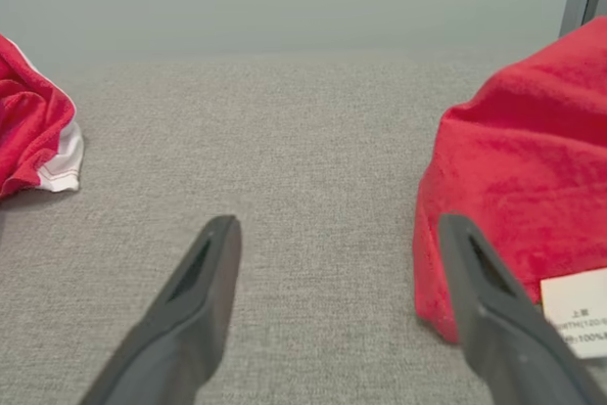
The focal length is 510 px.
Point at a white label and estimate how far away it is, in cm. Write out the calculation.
Position in the image: (581, 300)
Edge pixels: (576, 274), (593, 358)
Span in the image = √((593 − 576)² + (358 − 274)²) = 86 px
True span ≈ 2.9 cm
Depth = focal length × true span ÷ span in the image = 510 × 2.9 ÷ 86 = 17.2 cm
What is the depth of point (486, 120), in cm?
21.6
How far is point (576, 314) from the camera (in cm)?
17.4
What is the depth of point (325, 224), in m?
0.230
